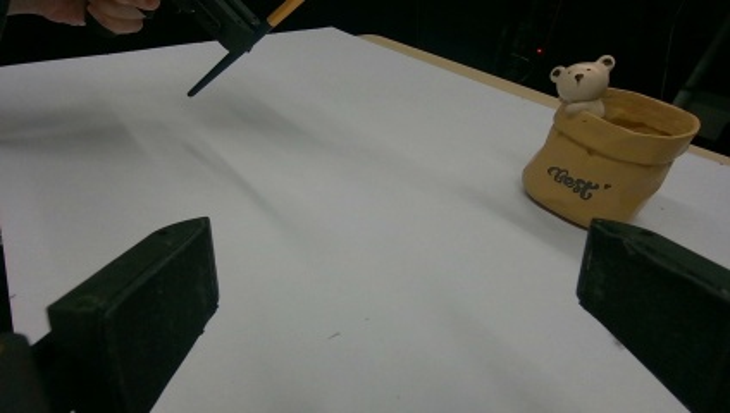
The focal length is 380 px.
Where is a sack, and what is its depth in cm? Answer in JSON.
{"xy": [596, 171], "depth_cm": 23.5}
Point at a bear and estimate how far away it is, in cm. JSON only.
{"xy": [581, 80], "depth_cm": 22.4}
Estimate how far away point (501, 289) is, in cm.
21.2
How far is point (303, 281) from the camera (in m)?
0.21
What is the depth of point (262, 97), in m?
0.42
